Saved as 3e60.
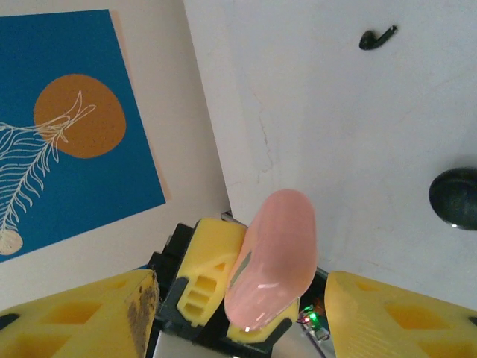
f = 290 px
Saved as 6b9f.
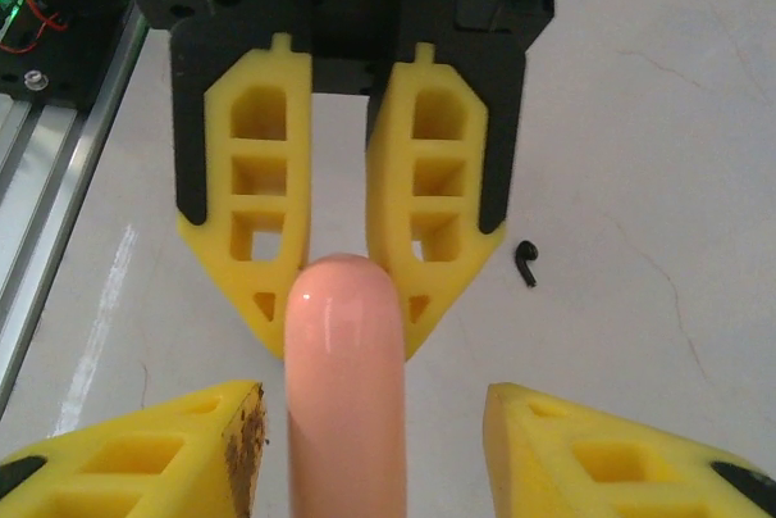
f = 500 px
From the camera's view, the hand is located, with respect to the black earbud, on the left.
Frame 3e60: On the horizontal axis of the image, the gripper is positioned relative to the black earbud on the left.
